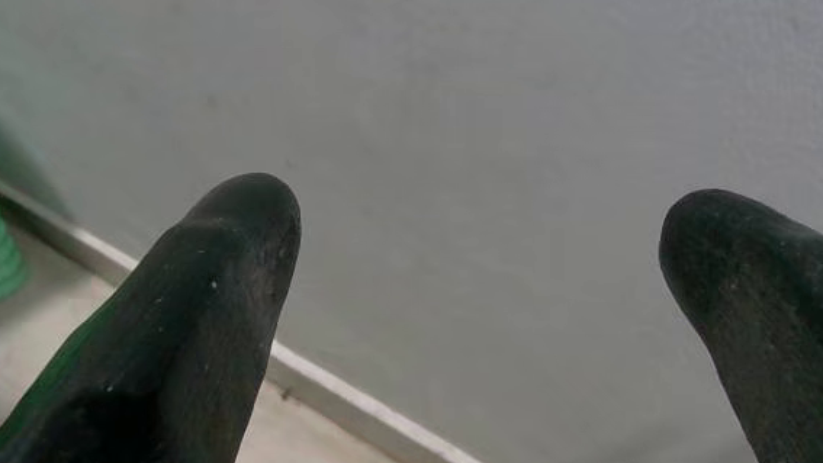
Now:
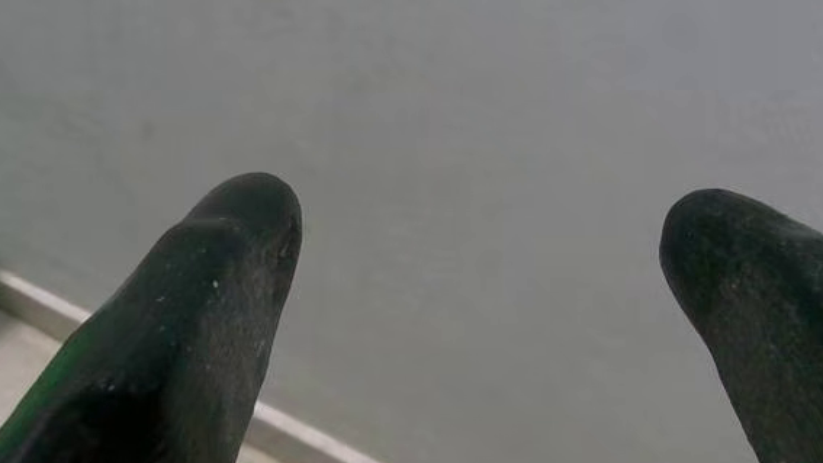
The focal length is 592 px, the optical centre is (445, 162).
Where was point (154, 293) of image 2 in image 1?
on the gripper
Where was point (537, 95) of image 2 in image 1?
[621, 87]
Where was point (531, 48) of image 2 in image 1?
[619, 37]
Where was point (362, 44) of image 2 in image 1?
[431, 25]
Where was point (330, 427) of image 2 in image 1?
[383, 395]
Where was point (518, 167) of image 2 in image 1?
[595, 162]
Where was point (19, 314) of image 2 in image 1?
[91, 267]
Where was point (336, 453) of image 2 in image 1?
[388, 420]
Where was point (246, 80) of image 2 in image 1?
[308, 57]
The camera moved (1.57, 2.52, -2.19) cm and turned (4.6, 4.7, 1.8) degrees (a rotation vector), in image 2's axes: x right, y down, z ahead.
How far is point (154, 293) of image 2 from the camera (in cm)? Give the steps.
Same point in image 1: it moves with the camera, so can't triangulate
Depth ≈ 6.4 cm
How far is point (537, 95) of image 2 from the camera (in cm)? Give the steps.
Same point in image 1: (621, 87)
Lens distortion: small
Without the rotation = (621, 87) rotated by (-4.6, -4.7, -1.8) degrees = (567, 131)
Disparity in y = 131 - 95 = 36 px
Pixels from centre = 131 - 162 = -31 px
Depth = (focal length · move down - pixels from centre · move ahead) / disparity = (592 · 2.52 - (-31) · (-2.19)) / 36 = (1491.84 - 67.89) / 36 = 1423.95 / 36 = 39.6 cm
